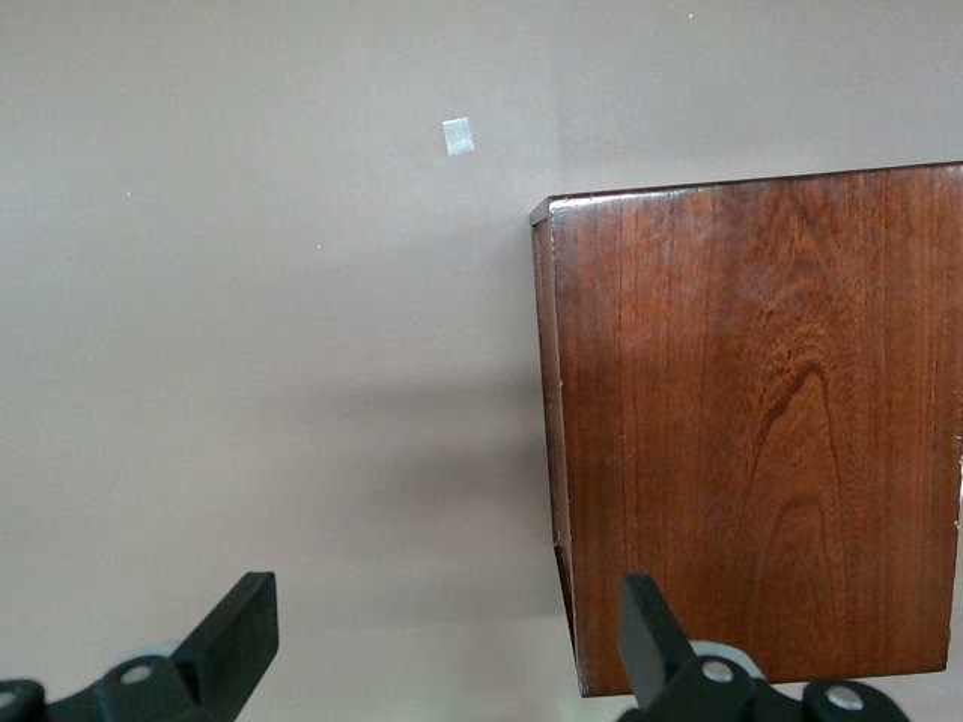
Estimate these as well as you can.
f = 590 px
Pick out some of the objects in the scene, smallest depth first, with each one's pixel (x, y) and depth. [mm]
brown wooden box: [753, 390], 360 mm
white tape piece: [458, 134], 527 mm

